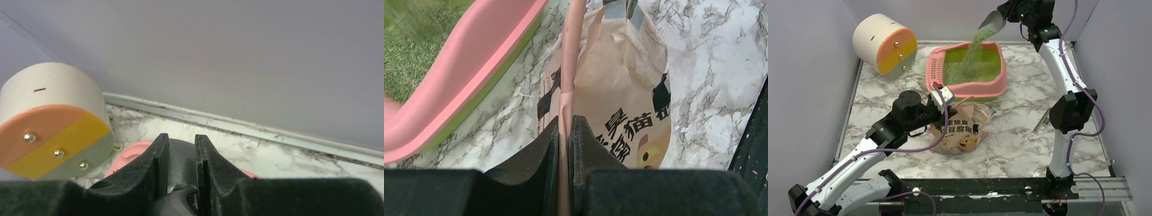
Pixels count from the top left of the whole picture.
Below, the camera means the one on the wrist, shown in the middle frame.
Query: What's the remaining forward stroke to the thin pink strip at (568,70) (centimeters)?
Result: The axial distance from the jaws to the thin pink strip at (568,70) is 0.9 centimeters.
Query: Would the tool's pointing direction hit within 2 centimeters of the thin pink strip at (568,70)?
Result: No
